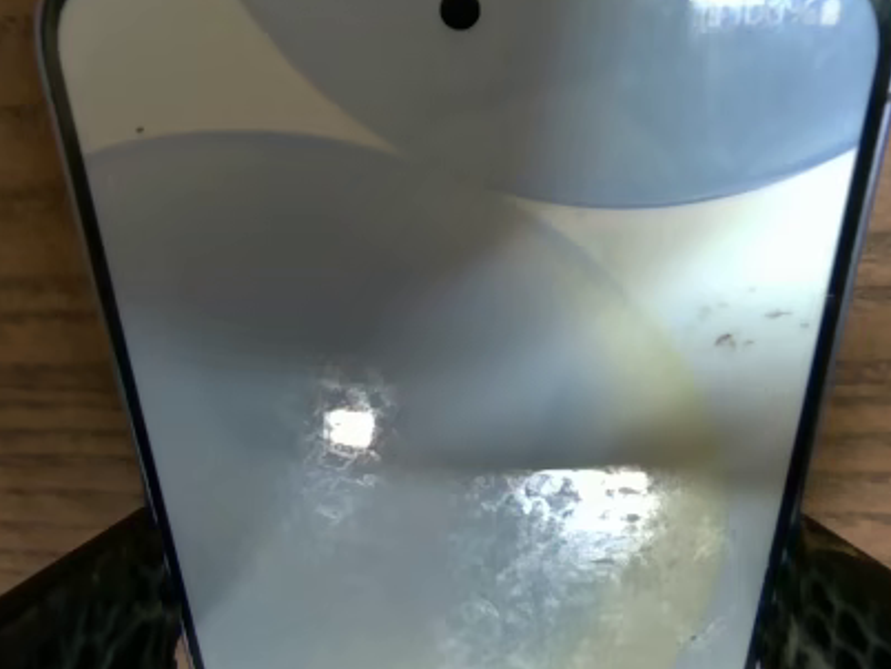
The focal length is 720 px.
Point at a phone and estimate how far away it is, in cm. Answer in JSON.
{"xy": [473, 165], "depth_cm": 6.5}
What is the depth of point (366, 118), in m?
0.06
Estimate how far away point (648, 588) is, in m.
0.09
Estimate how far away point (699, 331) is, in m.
0.07
